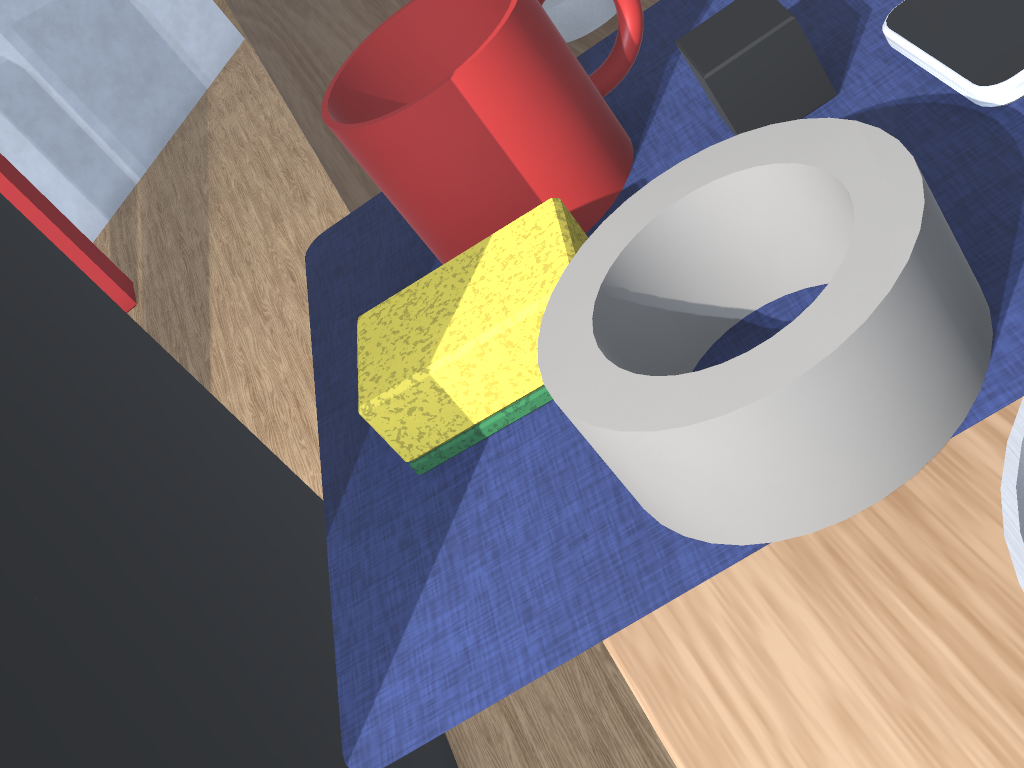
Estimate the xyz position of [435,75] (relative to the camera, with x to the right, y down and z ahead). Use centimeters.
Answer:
(-3.1, -12.3, 53.7)

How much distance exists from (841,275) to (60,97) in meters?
3.215

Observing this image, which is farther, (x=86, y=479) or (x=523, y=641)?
(x=86, y=479)

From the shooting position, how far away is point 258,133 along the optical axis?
3.130m

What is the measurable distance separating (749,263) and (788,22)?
0.096 metres

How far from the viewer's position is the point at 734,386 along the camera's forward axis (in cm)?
31.7

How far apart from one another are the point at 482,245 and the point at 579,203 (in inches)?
1.98

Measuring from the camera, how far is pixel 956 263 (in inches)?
13.17

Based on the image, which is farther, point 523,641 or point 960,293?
point 523,641

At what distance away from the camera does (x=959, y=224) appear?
384 millimetres

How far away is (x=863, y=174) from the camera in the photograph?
34.3cm

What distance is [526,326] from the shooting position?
1.370ft

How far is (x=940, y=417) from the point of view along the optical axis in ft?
1.083

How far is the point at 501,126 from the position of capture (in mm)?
464

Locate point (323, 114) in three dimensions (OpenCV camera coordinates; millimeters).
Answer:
(-69, -99, 494)

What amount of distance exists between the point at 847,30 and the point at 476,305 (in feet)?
0.576

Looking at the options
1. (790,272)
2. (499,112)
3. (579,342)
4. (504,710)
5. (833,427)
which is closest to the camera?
(833,427)
